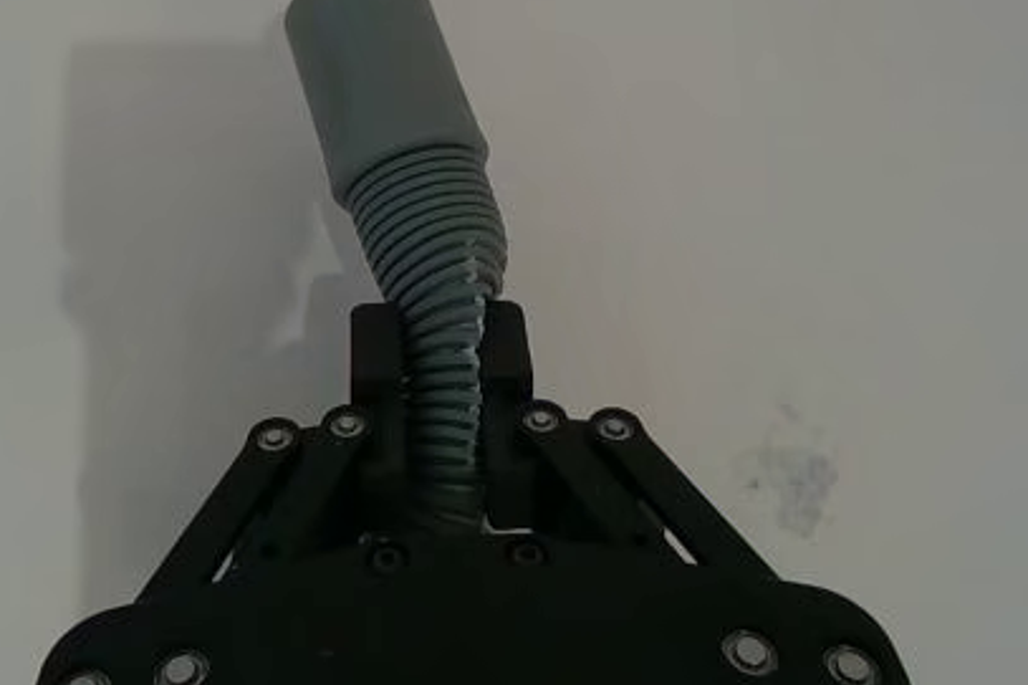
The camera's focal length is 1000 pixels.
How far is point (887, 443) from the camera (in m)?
0.211
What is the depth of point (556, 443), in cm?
14.9
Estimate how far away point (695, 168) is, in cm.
23.8
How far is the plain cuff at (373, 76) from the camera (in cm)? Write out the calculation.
Actual size ≈ 2.8 cm
Opposite edges: (307, 100), (447, 50)
Size in the image = √((447 − 307)² + (100 − 50)²) = 149 px
Depth = focal length × actual size / size in the image = 1000 × 2.8 / 149 = 18.8 cm
